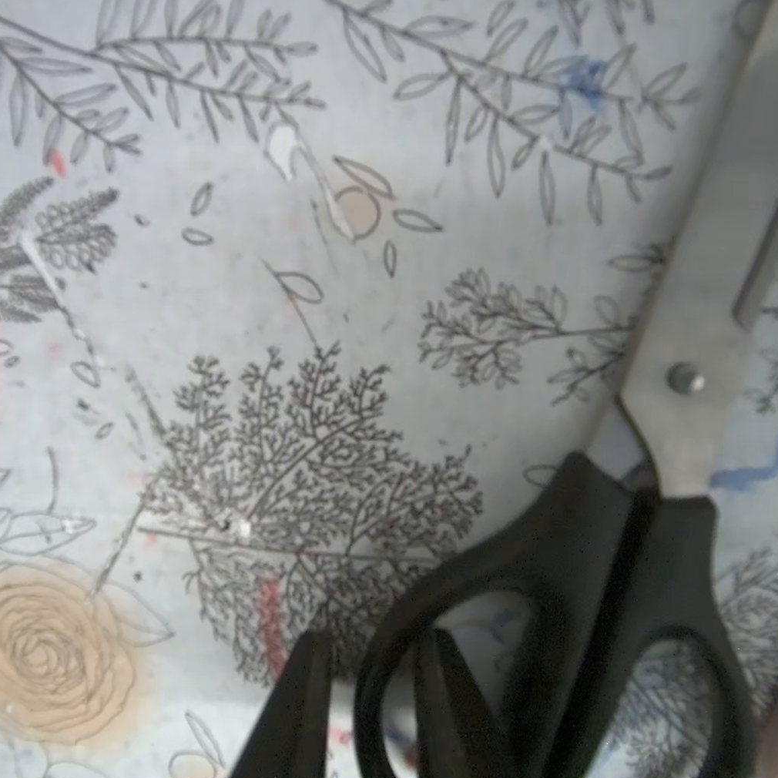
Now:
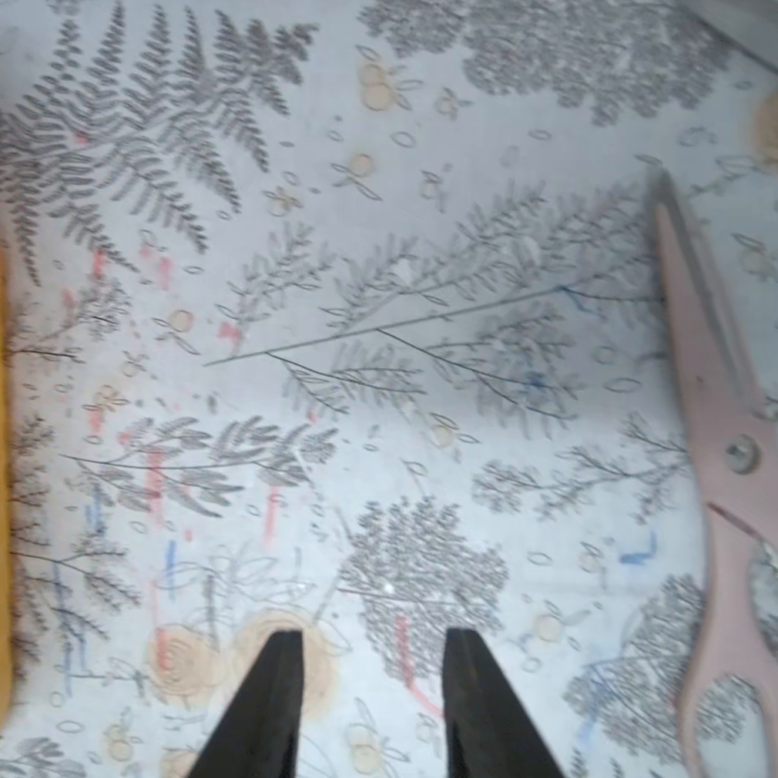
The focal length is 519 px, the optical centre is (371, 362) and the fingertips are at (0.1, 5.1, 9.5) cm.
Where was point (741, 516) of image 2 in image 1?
out of view
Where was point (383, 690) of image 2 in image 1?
[236, 700]
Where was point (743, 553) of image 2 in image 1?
out of view
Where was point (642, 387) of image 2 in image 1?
out of view
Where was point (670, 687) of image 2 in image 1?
[759, 698]
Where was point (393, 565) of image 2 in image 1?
[250, 486]
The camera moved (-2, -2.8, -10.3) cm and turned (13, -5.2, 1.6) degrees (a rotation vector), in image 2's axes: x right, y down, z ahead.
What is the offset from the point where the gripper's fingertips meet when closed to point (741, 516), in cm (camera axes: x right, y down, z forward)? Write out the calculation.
Same point in image 1: out of view, so can't triangulate
Estimated depth: about 16.5 cm
Right of the camera: about 11.8 cm
Down from the camera: about 4.6 cm
Offset = (right, down, depth) - fingertips = (11.8, 4.6, 16.5) - (0.1, 5.1, 9.5) = (11.7, -0.5, 7.0) cm
Between the fingers? no
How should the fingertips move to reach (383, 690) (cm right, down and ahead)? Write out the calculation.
Same point in image 1: (236, 700)
Lens distortion: small
Without the rotation = (236, 700) rotated by (-13, 5.2, -1.6) degrees = (276, 894)
Shift in y = 894 - 690 = 204 px
Pixels from centre = 894 - 362 = 532 px
Depth = (focal length * move down - pixels from centre * move ahead) / shift = (519 * (-2.8) - 532 * (-10.3)) / 204 = (-1453.2 - (-5479.6)) / 204 = 4026.4 / 204 = 19.7 cm
Right of the camera: about 0.5 cm
Down from the camera: about 11.6 cm
Offset = (right, down, depth) - fingertips = (0.5, 11.6, 19.7) - (0.1, 5.1, 9.5) = (0.4, 6.5, 10.2) cm
Between the fingers? no
